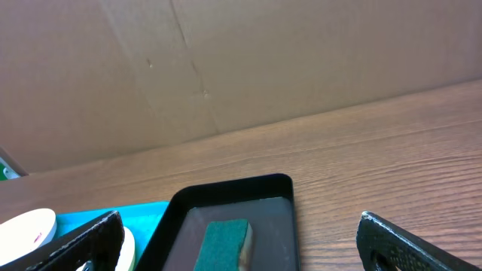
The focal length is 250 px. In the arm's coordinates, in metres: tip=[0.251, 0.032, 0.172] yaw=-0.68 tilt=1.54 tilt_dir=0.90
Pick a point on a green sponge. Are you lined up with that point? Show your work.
Green sponge: at (224, 252)
Spot straight below the gripper: below the picture
Gap right in the picture ~ -0.061 m
Gap up in the picture ~ 0.117 m
Picture right, in the arm's axes = (cos(yaw), sin(yaw)) = (cos(-0.68), sin(-0.68)) = (0.778, -0.629)
Picture up, in the arm's axes = (-sin(yaw), cos(yaw)) = (0.629, 0.778)
Move = gap right * picture right + gap up * picture up = -0.061 * (0.778, -0.629) + 0.117 * (0.629, 0.778) = (0.026, 0.129) m
New position = tip + move = (0.251, 0.032) + (0.026, 0.129) = (0.277, 0.161) m
Distance to move = sqrt(0.026**2 + 0.129**2) = 0.132 m
Lined up (within 0.02 m)? 0.132 >= 0.02, so no
